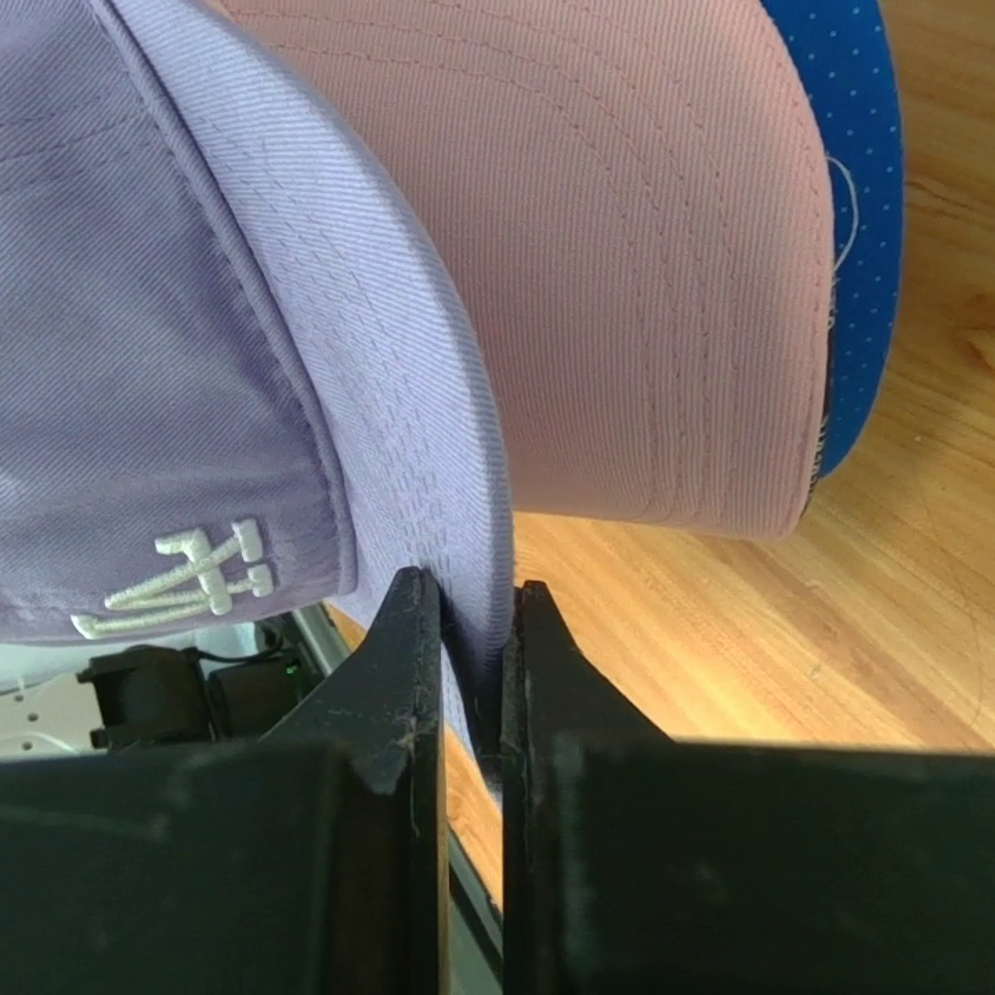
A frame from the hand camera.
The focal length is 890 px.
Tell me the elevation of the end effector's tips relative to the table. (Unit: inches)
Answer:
The drop is 5.3 inches.
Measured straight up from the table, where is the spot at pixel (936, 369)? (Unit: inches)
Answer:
Its height is 0.0 inches.
